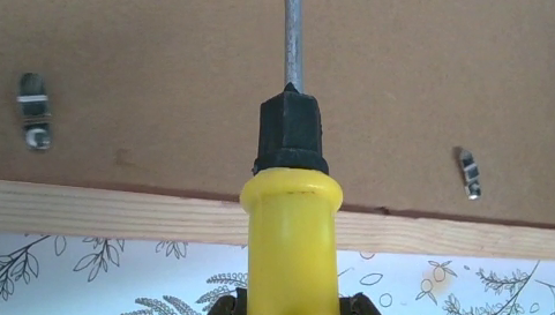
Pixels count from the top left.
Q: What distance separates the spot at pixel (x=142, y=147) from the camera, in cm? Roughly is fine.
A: 16 centimeters
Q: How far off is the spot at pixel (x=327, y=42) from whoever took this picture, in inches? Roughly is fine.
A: 8 inches
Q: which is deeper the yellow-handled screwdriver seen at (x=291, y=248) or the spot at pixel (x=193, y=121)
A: The spot at pixel (x=193, y=121)
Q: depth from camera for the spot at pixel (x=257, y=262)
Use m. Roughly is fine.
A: 0.08 meters
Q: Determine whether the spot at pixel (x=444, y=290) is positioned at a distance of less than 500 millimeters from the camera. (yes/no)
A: Yes
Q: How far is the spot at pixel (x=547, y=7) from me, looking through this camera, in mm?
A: 280 millimeters
